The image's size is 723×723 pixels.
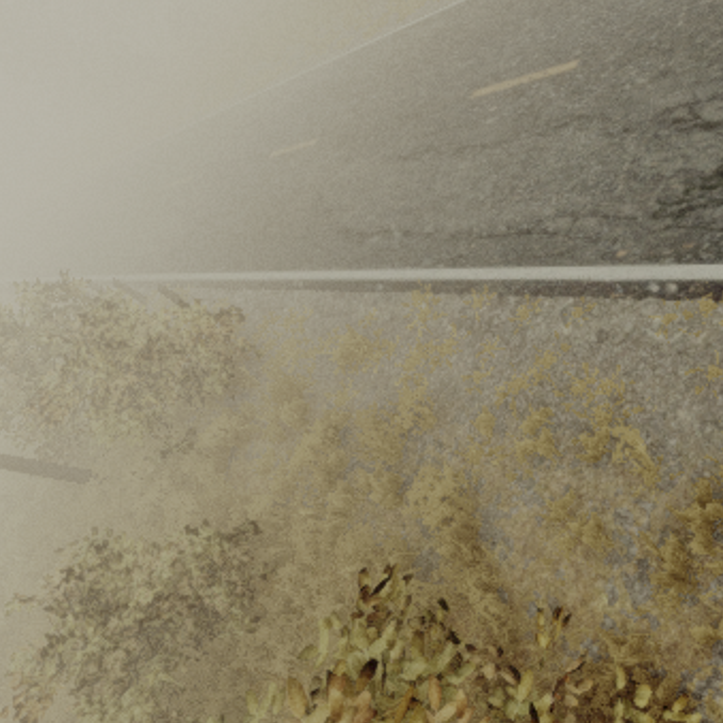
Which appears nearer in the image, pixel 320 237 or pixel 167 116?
pixel 320 237

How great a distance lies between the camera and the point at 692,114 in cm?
732

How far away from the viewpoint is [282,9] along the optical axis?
81.6ft

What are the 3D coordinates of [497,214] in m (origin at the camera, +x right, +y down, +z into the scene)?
(1.90, -2.07, 9.16)

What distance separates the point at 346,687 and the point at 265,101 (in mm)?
19574

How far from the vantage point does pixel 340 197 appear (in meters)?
13.0

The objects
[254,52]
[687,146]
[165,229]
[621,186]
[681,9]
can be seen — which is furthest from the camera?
[254,52]

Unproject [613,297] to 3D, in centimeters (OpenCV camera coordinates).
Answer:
(275, -72, 724)

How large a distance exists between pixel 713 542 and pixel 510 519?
2005 mm

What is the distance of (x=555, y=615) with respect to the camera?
543cm

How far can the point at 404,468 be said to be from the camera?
8464 mm

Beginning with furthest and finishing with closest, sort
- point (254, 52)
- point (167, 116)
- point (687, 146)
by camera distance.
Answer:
point (167, 116)
point (254, 52)
point (687, 146)

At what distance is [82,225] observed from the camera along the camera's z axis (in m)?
30.3

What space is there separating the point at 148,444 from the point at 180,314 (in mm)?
2835

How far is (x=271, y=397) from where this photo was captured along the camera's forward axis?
1147 cm

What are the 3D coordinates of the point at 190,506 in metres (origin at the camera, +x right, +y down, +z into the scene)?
(-2.55, 2.11, 11.05)

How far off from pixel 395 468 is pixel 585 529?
116 inches

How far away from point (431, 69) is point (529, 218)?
19.6ft

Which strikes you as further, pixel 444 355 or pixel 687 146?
pixel 444 355

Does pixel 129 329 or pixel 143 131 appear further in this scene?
pixel 143 131

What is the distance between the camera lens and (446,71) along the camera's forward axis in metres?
12.4
